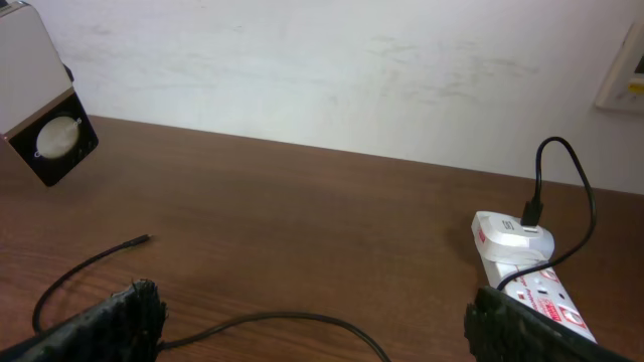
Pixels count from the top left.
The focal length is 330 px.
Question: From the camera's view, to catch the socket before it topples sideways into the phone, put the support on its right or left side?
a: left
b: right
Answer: a

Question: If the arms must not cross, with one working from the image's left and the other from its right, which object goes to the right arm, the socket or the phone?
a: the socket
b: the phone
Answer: a

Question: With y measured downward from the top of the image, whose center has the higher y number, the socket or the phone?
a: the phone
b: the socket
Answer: b

